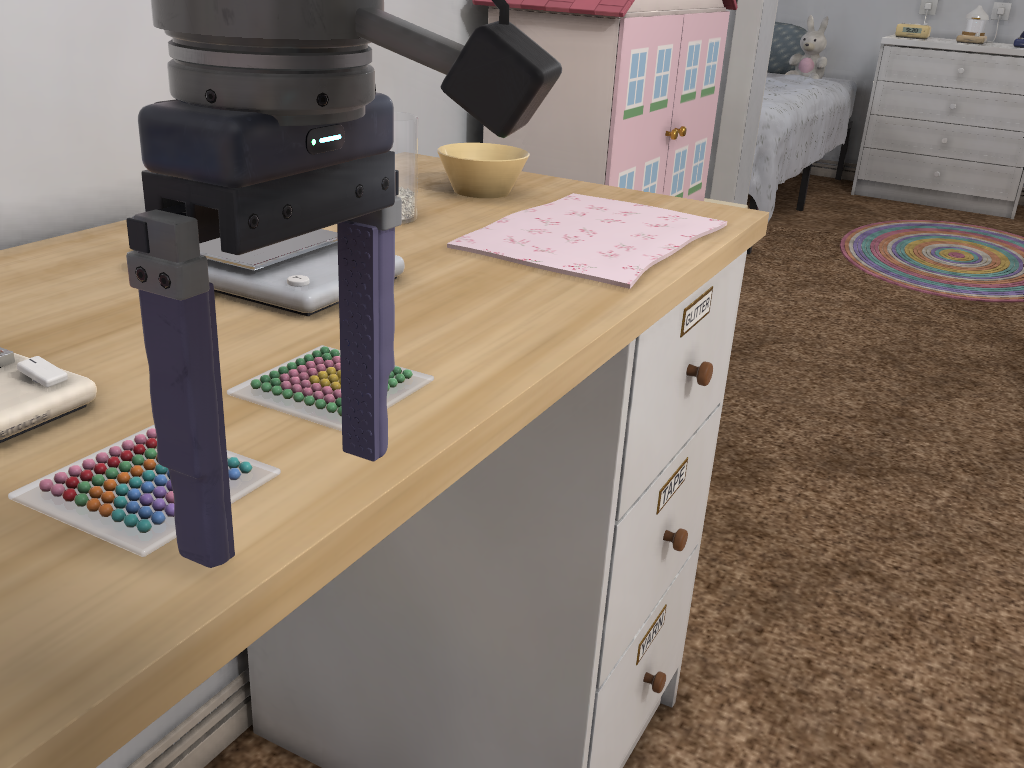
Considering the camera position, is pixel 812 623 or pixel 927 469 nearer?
pixel 812 623

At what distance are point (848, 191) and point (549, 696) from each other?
4.719 m

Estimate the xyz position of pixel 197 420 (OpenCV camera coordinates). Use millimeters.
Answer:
(-98, 11, 300)

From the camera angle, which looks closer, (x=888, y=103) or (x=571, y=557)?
(x=571, y=557)

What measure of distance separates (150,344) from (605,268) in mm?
670

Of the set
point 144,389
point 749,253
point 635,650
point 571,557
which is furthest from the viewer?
point 749,253

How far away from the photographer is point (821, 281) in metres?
3.682

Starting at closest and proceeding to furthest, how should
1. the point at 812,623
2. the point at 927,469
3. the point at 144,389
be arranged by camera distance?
the point at 144,389
the point at 812,623
the point at 927,469

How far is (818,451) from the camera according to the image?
2371 mm

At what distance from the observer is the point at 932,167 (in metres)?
4.928

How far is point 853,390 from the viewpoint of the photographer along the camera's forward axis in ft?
8.962

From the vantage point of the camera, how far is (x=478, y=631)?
1132 millimetres

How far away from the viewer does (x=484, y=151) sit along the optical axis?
124.8 cm

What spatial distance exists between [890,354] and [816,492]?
1020mm

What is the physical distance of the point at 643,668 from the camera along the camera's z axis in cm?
127.1

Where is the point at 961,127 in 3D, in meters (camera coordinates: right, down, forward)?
(2.246, -1.281, 4.800)

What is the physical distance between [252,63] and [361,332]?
5.00 inches

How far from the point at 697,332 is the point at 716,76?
0.917 m

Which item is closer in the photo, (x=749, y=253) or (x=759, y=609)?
(x=759, y=609)

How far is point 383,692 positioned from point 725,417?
149.6 centimetres

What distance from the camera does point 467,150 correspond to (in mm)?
1244

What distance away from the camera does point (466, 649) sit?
1152 millimetres

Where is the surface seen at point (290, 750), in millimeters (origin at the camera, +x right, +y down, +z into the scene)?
(-322, 533, 1397)
